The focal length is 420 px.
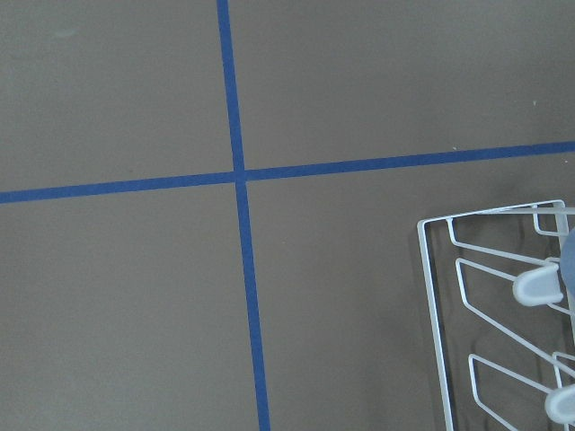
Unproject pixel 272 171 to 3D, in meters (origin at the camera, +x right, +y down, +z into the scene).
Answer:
(-0.013, -0.041, 0.377)

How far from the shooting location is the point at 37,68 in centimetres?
37.4

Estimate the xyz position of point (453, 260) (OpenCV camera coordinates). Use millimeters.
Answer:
(151, 40, 380)

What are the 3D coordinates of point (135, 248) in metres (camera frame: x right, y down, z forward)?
(-0.137, 0.028, 0.374)

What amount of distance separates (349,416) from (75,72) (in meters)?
0.397

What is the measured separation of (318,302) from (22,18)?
0.371m

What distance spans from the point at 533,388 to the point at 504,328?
63 millimetres

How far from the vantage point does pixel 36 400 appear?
1.218ft

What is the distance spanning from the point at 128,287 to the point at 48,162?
0.438 feet

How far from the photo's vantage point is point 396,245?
1.245ft

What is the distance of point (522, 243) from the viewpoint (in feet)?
1.251

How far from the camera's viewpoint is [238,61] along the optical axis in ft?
1.236

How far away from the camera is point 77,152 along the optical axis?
374 mm

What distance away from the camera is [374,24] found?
1.245 ft

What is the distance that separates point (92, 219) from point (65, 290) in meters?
0.068

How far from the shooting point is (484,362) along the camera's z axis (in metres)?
0.377

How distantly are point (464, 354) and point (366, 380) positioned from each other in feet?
0.304

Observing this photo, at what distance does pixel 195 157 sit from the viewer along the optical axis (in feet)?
1.233
